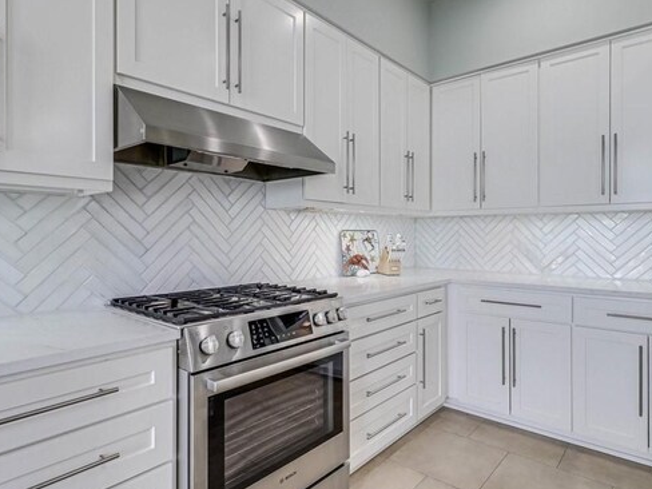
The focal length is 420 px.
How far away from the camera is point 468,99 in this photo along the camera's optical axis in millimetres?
3156

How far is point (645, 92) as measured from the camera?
7.91 feet

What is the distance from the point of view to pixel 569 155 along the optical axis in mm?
2698

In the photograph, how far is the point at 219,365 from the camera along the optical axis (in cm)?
146

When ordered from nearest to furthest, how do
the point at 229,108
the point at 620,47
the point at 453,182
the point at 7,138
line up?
the point at 7,138
the point at 229,108
the point at 620,47
the point at 453,182

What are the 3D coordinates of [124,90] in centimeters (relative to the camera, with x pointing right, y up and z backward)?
(-73, 56, -157)

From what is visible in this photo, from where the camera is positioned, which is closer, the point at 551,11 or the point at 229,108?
the point at 229,108

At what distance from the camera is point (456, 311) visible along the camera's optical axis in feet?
9.57

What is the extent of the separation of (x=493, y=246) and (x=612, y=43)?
1.57 metres

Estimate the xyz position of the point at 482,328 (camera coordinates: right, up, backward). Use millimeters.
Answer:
(1067, -565, -2797)

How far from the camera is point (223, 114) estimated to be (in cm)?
189

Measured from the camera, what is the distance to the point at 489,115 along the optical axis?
10.0ft

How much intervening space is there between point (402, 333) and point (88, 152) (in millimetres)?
1825

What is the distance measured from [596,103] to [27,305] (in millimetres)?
3218

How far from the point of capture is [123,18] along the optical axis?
5.16 feet

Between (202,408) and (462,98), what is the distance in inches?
112

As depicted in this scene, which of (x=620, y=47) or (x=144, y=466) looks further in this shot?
(x=620, y=47)

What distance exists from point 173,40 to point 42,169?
28.4 inches

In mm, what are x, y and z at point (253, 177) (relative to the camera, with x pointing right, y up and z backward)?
(-403, 379, -2381)

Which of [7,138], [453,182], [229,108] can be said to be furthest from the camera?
[453,182]

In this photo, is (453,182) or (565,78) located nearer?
(565,78)

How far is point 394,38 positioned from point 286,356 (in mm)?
2392

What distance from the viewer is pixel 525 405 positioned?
2.63 m
